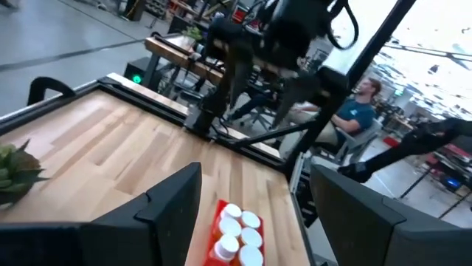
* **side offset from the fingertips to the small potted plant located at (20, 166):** 32.0 cm to the left
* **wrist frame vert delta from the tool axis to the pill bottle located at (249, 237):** 28.7 cm down
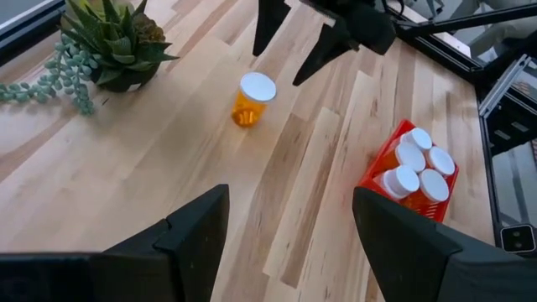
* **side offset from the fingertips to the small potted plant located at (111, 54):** 16.6 cm to the left
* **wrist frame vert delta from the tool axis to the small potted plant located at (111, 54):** 5.6 cm up
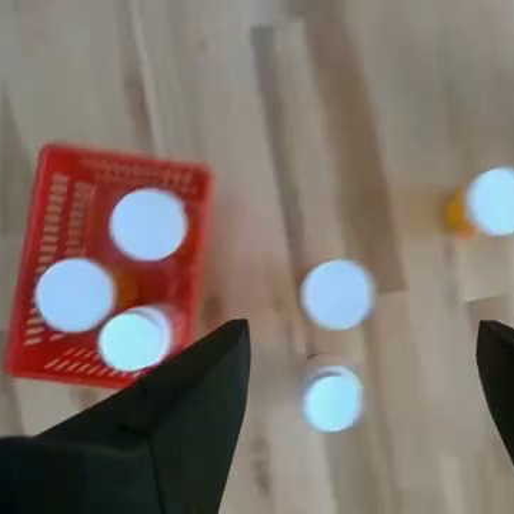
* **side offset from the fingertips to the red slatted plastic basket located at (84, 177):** 18.5 cm to the left
